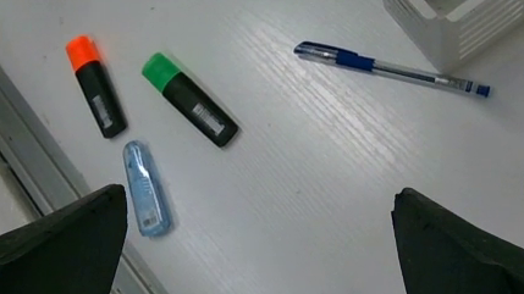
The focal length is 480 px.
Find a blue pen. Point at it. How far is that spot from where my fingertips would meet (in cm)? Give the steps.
Where the fingertips would meet: at (258, 197), depth ≈ 14.9 cm
Blue pen: at (387, 70), depth ≈ 35.9 cm
Ahead = object depth − fingertip depth = 35.9 − 14.9 = 21.0 cm
Right of the fingertips ≈ 8.9 cm
Down from the fingertips ≈ -6.8 cm
Distance = √(ahead² + right² + down²) = √(21.0² + 8.9² + (-6.8)²) = 23.8 cm
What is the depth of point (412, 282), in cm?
12.8
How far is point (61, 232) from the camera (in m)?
0.106
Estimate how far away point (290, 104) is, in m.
0.386
